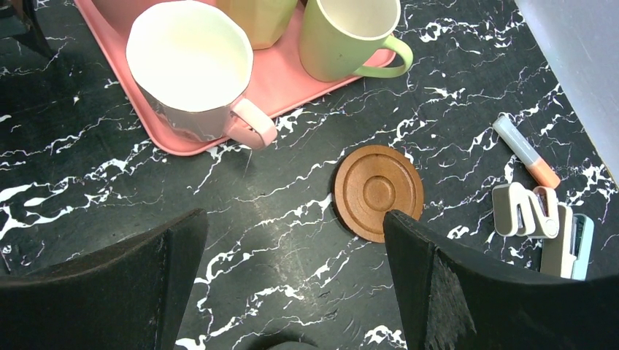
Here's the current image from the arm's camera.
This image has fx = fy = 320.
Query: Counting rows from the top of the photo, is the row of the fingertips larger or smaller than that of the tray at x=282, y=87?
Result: Larger.
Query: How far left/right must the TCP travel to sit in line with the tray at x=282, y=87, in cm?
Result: 2.0 centimetres left.
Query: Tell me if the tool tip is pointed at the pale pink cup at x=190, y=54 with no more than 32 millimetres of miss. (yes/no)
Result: No.
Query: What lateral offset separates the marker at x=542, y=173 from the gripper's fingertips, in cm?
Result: 31.7 centimetres right.
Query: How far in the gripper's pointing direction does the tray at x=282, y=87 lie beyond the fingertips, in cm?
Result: 22.0 centimetres.
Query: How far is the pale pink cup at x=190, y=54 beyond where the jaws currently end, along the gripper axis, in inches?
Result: 5.2 inches.
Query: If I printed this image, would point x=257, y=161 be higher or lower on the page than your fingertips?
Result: Higher.
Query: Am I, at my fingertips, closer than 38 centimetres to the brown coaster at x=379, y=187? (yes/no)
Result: Yes.
